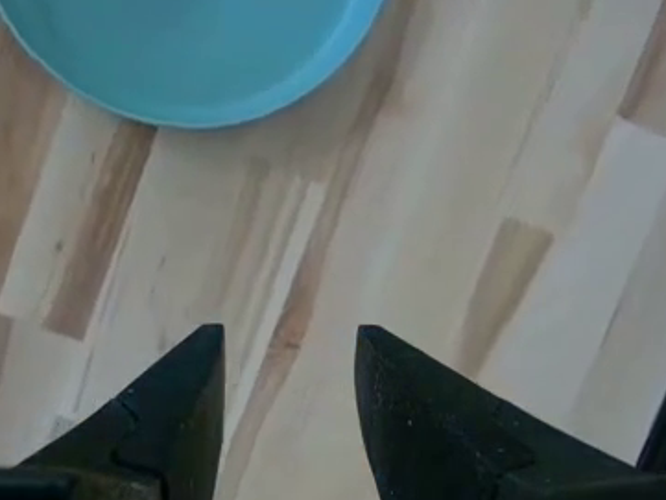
When you look at this photo, can you tell me which of the two, the surface at (189, 106) or the surface at (52, 451), is positioned farther away from the camera that took it? -> surface at (189, 106)
I wonder if the surface at (434, 21) is further away from the camera than the surface at (174, 489). True or false? -> True
Please give distance of the surface at (146, 39) from the surface at (89, 279). [centimeters] Digits only. -> 12
Compute the norm of the vector from the surface at (174, 489) to the surface at (189, 106). [centimeters] Digits only. -> 24
From where this photo was taken, how far away is the surface at (89, 279)? [centimeters] Digits only. -> 28
